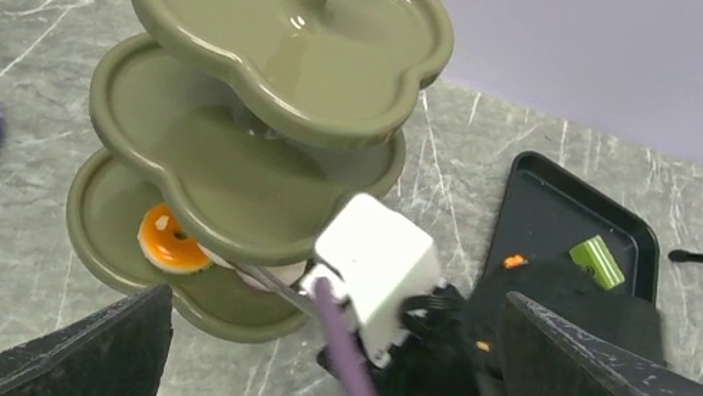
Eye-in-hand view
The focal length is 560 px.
Would taping a card over the left half of the image leave the orange pastry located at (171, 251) mostly uncovered? Answer: no
Which thirds line would the orange pastry have to cross the centre of the frame to reach: left or right? Answer: right
